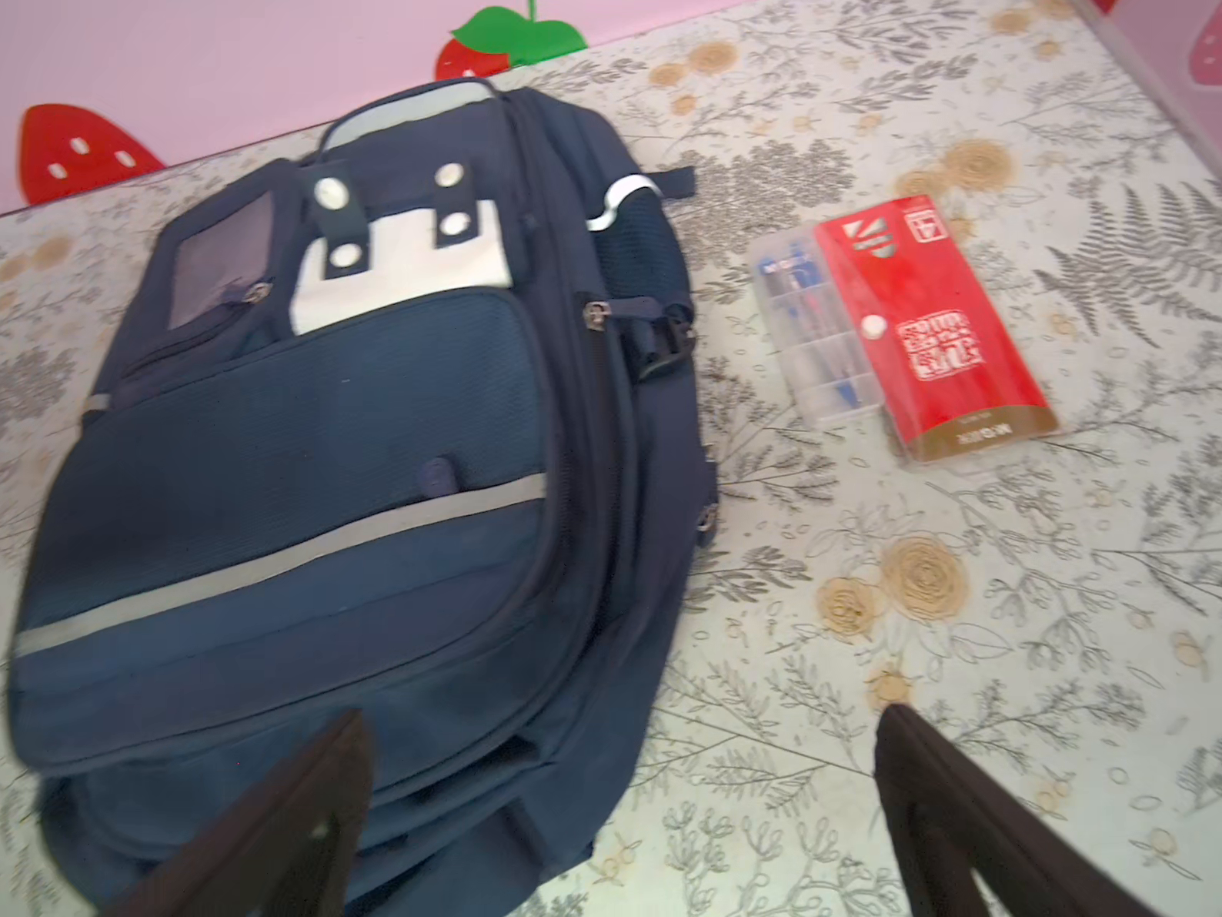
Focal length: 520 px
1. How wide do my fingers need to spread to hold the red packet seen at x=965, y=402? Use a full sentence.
To fit around the red packet seen at x=965, y=402, the fingers should spread 7.9 centimeters.
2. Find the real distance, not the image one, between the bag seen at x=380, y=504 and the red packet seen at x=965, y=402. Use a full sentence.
The distance separating the bag seen at x=380, y=504 and the red packet seen at x=965, y=402 is roughly 29.5 centimeters.
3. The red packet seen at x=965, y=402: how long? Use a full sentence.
The longest side of the red packet seen at x=965, y=402 is approximately 16.1 centimeters.
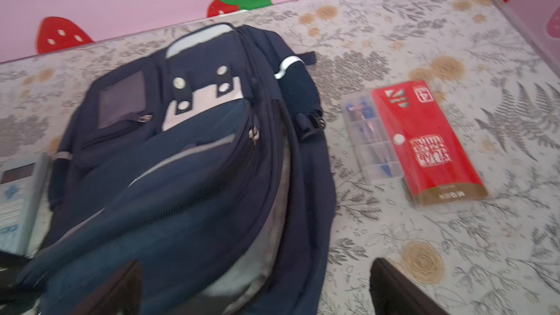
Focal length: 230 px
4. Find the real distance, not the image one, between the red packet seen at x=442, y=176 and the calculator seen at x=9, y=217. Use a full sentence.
The distance separating the red packet seen at x=442, y=176 and the calculator seen at x=9, y=217 is roughly 59.4 centimeters.
